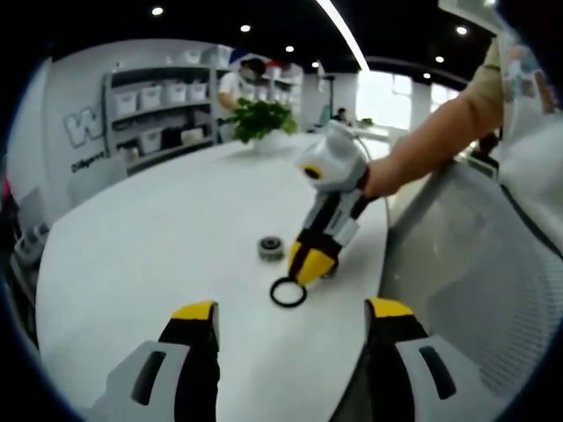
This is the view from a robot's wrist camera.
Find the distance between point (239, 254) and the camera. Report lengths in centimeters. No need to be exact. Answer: 29 cm
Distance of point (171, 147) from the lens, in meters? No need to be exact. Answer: 1.84 m
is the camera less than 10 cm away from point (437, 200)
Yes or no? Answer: no
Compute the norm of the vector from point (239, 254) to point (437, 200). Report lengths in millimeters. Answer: 351 mm
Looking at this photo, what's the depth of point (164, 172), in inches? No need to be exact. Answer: 29 in
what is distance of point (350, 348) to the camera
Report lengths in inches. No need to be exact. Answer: 6 in
